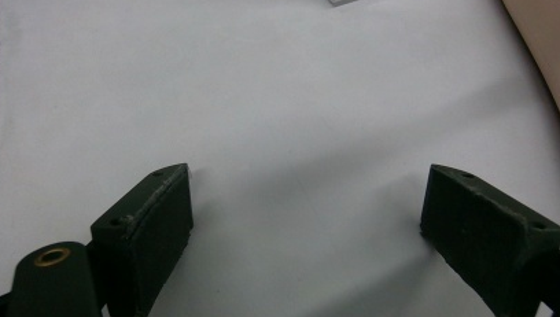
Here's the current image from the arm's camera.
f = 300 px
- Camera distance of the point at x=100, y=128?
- 5.2in.
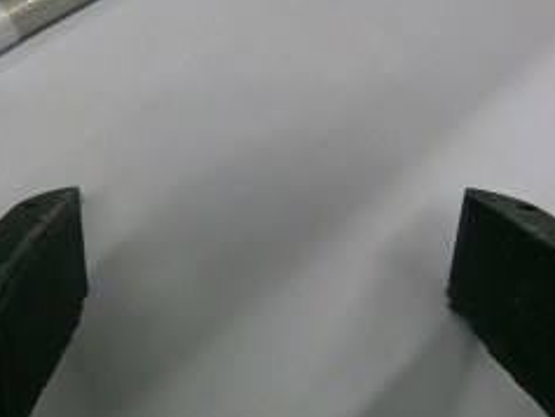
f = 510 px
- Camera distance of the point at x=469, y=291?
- 3.6in.
